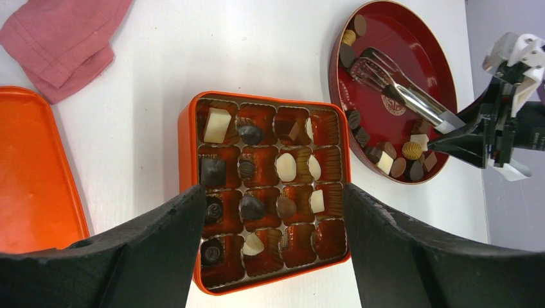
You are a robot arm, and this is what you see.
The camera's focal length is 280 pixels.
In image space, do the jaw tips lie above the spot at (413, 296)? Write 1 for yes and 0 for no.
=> 1
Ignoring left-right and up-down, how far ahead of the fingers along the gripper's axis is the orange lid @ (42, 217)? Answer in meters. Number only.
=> 0.024
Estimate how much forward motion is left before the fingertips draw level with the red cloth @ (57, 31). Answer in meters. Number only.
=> 0.134
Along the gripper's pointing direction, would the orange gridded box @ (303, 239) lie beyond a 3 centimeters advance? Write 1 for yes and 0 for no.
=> 1
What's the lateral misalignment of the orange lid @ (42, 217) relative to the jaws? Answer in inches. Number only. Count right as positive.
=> -7.5
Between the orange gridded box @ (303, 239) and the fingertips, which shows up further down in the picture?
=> the orange gridded box @ (303, 239)
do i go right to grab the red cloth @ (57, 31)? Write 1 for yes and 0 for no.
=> 0
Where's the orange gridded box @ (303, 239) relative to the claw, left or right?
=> right
